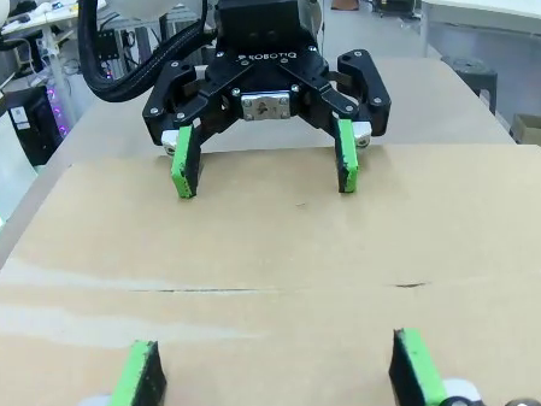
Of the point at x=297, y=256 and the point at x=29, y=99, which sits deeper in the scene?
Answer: the point at x=29, y=99
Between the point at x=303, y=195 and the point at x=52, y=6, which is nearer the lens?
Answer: the point at x=303, y=195
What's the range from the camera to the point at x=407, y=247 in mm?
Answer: 201 millimeters
